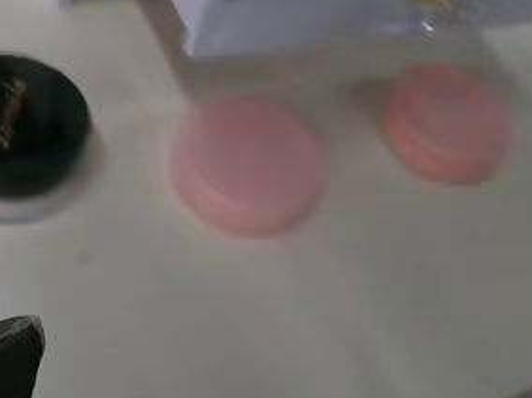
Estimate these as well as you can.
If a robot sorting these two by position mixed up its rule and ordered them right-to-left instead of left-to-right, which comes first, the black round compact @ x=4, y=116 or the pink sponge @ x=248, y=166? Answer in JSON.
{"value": "the pink sponge"}
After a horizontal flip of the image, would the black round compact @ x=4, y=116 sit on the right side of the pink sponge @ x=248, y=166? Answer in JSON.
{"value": "yes"}
